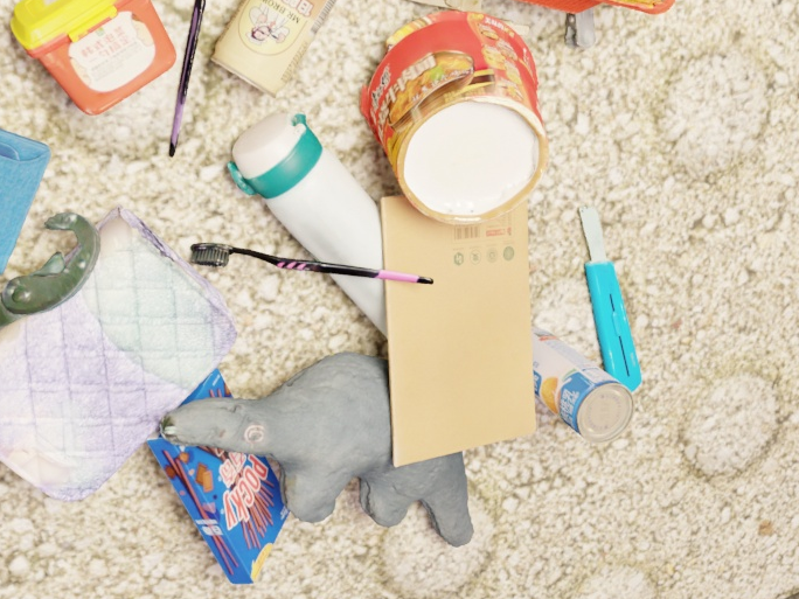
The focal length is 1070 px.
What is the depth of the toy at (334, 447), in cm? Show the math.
Endpoints: (161, 421), (465, 469)
True size ≈ 25.0 cm
Size in pixels = √((465 − 161)² + (469 − 421)²) = 308 px
Depth = focal length × true size / size in pixels = 1070 × 25.0 / 308 = 86.9 cm
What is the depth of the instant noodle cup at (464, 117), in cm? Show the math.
Endpoints: (454, 10), (454, 223)
True size ≈ 15.8 cm
Size in pixels = 223 − 10 = 213 px
Depth = focal length × true size / size in pixels = 1070 × 15.8 / 213 = 79.4 cm
